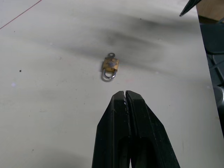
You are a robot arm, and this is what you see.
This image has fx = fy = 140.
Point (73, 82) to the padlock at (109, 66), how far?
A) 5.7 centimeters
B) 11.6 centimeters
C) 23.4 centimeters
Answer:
A
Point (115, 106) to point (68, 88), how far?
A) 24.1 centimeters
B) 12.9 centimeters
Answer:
B
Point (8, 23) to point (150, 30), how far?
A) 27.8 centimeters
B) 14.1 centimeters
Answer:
A
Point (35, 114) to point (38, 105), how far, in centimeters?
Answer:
1.3 centimeters.
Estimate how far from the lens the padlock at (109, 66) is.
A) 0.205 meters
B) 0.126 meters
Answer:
A
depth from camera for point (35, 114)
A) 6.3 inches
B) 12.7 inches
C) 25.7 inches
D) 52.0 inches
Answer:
A
